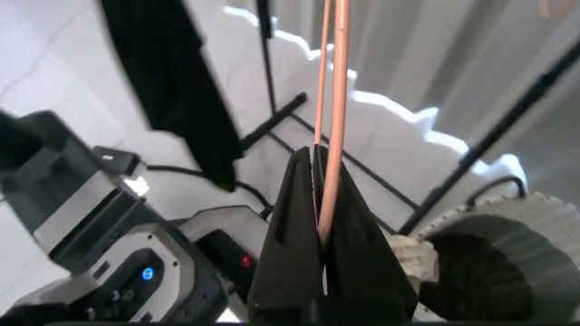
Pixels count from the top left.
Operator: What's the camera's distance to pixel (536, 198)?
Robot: 0.67 m
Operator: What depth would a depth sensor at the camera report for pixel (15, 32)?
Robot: 1.66 m
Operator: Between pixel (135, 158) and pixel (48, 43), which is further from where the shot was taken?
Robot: pixel (48, 43)
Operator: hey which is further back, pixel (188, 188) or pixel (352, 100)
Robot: pixel (352, 100)
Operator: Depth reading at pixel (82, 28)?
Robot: 1.66 m
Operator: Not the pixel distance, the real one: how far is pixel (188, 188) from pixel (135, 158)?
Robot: 0.27 m
